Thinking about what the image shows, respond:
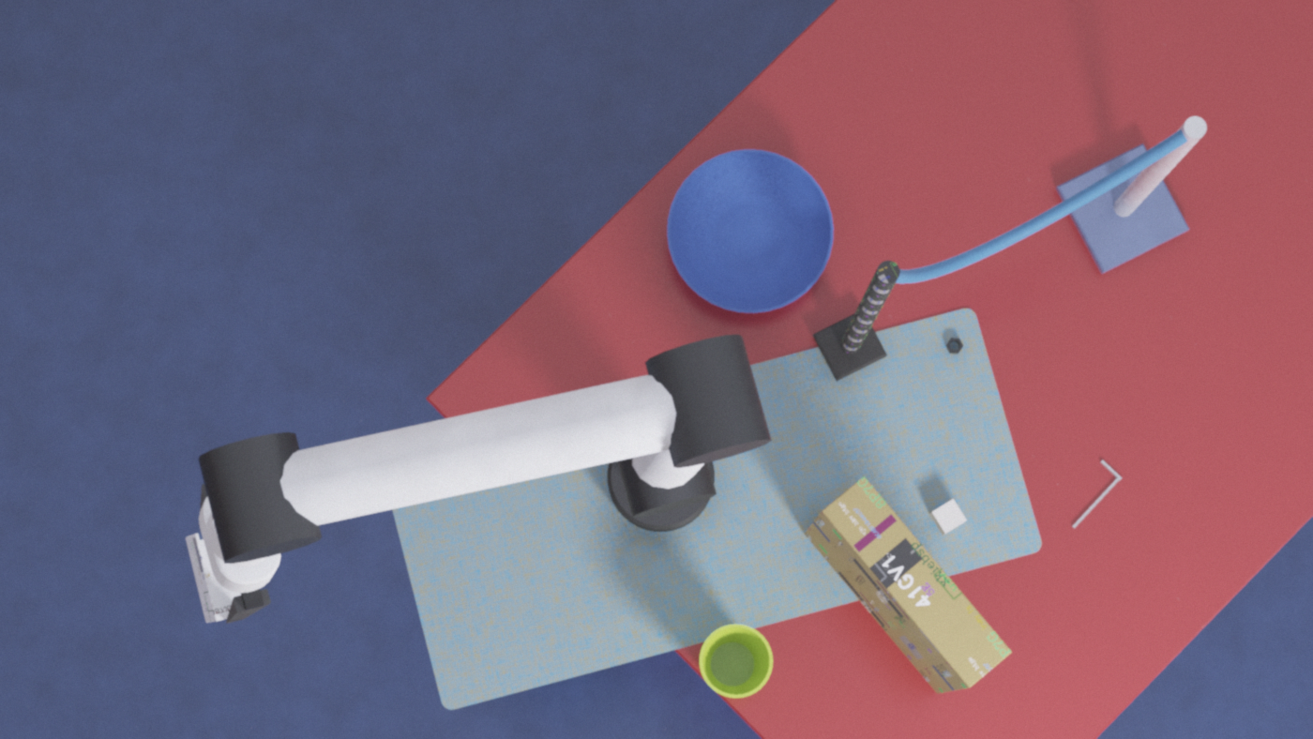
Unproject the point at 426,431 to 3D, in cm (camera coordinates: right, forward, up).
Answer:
(-19.7, 225.7, -5.3)

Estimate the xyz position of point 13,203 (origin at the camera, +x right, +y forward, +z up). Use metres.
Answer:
(-0.899, 3.685, 0.233)

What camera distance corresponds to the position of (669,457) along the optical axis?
2405mm

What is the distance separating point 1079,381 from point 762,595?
0.414 m

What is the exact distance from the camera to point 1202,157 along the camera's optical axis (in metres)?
2.874

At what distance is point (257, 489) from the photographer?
2246 mm

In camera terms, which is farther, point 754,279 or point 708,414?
point 754,279

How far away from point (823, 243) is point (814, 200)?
0.048 m

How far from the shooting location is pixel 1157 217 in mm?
2847

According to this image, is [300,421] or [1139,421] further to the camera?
[300,421]

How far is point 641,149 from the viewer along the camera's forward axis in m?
3.702

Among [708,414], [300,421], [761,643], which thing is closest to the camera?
[708,414]

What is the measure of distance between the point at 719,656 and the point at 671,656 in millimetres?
818

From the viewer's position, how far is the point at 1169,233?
284.4 centimetres

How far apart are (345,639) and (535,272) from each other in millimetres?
570

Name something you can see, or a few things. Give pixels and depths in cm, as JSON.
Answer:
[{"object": "cube", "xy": [947, 517], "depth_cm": 278.7}, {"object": "cup", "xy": [735, 660], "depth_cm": 278.9}]

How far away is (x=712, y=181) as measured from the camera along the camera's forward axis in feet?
9.327

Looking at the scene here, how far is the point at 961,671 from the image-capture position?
8.257 feet
